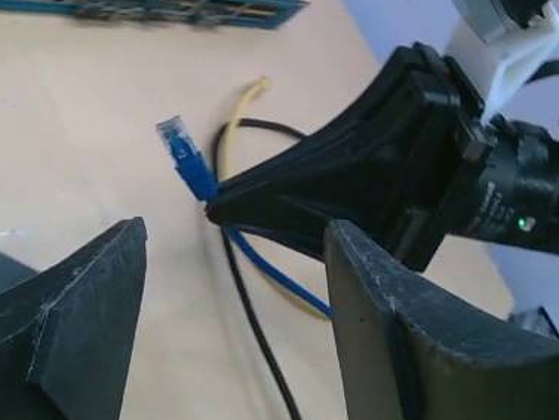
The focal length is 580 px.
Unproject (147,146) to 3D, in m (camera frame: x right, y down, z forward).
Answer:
(-0.091, -0.044, 0.395)

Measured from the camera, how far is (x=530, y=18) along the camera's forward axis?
0.219m

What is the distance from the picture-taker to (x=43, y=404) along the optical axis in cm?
7.8

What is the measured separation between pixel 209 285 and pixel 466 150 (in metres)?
0.207

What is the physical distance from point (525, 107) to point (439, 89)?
61.9 cm

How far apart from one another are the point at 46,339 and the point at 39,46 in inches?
12.92

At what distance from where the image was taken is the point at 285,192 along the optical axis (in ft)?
0.893

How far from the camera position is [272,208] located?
0.278 m

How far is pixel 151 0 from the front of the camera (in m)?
0.428

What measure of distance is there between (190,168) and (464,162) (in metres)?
0.121

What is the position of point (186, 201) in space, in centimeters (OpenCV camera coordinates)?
(-6.5, -0.7, 40.0)

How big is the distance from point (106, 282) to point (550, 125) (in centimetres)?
78.5

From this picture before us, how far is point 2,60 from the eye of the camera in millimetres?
331

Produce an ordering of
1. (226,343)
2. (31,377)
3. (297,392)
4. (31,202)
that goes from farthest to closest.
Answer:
(297,392), (226,343), (31,202), (31,377)

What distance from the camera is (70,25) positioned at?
389mm

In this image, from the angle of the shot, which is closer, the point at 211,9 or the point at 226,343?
the point at 226,343

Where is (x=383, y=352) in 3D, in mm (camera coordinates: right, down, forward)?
(13, 18, 77)

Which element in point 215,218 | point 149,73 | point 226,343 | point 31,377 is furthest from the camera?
point 149,73

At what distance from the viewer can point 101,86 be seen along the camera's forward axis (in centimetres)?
38.5

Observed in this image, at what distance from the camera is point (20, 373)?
0.228ft

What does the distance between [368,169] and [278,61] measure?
376 millimetres

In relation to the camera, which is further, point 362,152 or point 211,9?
point 211,9

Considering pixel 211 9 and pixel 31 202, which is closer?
pixel 31 202
